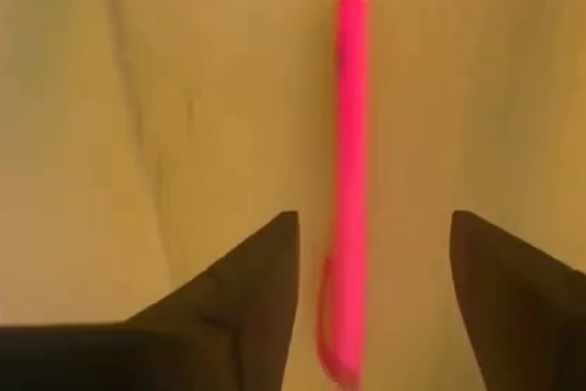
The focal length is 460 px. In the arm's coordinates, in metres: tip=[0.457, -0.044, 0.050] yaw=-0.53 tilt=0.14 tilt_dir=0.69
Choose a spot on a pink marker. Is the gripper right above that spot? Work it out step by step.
Pink marker: pixel (350, 165)
Spot straight below the gripper: (359, 176)
Error right in the picture ≈ -0.003 m
Error up in the picture ≈ 0.004 m
Picture right, in the arm's axes = (cos(yaw), sin(yaw)) = (cos(-0.53), sin(-0.53)) = (0.863, -0.506)
Picture up, in the arm's axes = (-sin(yaw), cos(yaw)) = (0.506, 0.863)
Move = error right × picture right + error up × picture up = -0.003 × (0.863, -0.506) + 0.004 × (0.506, 0.863) = (-0.001, 0.005) m
New position = tip + move = (0.457, -0.044) + (-0.001, 0.005) = (0.456, -0.039) m
Distance to move = √((-0.001)² + 0.005²) = 0.005 m
Lined up (within 0.02 m)? 0.005 < 0.02, so yes
